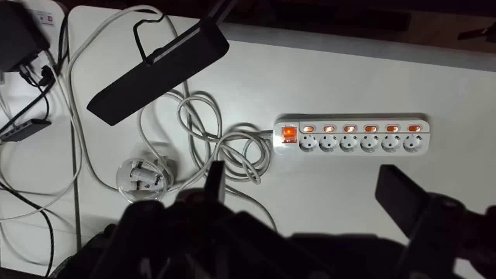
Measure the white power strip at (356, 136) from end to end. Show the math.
True span ≈ 31.5 cm
Edge pixels: (273, 136), (429, 136)
Apparent span = 429 − 273 = 156 px
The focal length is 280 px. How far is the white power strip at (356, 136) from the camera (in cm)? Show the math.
Depth = focal length × true span / apparent span = 280 × 31.5 / 156 = 56.5 cm
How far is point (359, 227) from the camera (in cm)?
69.0
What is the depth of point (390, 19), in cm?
136.1
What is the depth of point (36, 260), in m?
0.832
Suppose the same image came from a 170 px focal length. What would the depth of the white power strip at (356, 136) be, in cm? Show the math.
Depth = focal length × true span / apparent span = 170 × 31.5 / 156 = 34.3 cm
